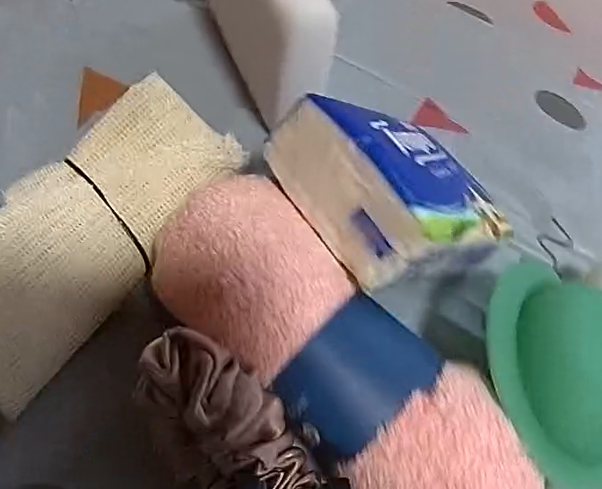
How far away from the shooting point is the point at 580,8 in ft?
1.193

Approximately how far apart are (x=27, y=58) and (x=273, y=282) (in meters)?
0.166

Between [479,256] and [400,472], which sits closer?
[400,472]

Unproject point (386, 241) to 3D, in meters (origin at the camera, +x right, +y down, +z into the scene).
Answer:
(0.021, -0.001, 0.133)

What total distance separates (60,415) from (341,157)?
0.101m

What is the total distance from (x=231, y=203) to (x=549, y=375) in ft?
0.317

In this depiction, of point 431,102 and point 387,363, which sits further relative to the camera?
point 431,102

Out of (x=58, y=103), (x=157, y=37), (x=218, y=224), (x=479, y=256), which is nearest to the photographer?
(x=218, y=224)

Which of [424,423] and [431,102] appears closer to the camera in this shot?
[424,423]

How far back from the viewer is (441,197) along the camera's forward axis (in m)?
0.146

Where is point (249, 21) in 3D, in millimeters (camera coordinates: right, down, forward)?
(-18, -85, 196)

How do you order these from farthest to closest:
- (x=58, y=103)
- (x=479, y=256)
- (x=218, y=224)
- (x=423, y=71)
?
1. (x=423, y=71)
2. (x=58, y=103)
3. (x=479, y=256)
4. (x=218, y=224)

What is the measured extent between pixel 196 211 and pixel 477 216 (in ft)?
0.265

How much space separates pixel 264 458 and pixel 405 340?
45 millimetres

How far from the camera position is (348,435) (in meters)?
0.121

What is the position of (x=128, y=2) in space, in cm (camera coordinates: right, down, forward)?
(-8.2, -12.3, 24.6)

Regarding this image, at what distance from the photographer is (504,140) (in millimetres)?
240

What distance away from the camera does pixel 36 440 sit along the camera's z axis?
5.04 inches

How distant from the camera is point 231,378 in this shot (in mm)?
115

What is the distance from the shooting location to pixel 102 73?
0.697 feet

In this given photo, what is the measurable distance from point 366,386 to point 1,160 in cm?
14.9

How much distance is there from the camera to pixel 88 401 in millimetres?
138

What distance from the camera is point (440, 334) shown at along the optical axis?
0.173 meters
